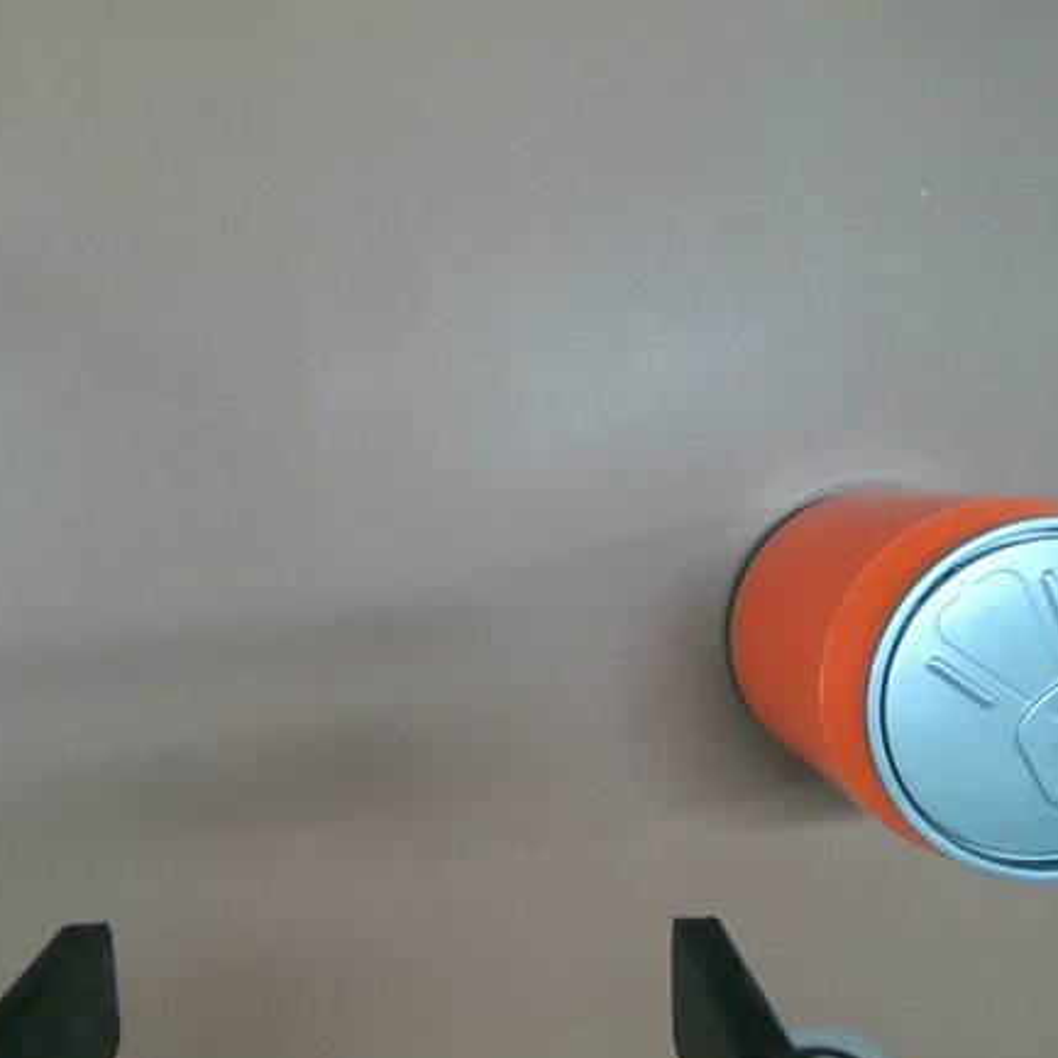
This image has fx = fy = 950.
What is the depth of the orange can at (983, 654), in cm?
43.6
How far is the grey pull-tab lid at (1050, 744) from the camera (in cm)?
43.8
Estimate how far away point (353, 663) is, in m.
0.625
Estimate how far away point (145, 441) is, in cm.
60.8
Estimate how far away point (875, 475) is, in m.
0.599
